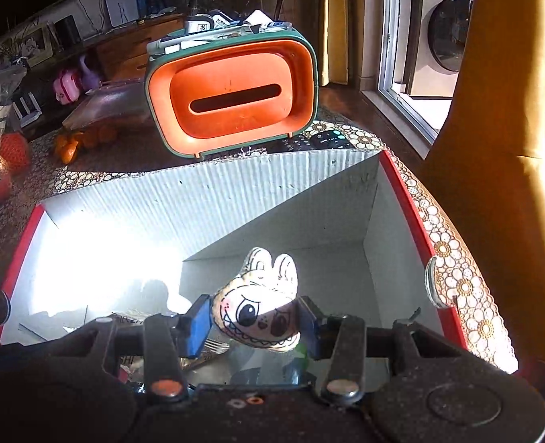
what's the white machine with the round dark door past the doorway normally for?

Washing or drying clothes.

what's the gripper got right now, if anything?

It's holding a small white toy with two ears and a cartoon face.

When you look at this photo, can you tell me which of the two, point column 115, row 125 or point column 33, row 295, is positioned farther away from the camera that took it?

It would be point column 115, row 125.

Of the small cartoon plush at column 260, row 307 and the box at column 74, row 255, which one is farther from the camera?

The box sits farther back.

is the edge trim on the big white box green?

No, the trim is red.

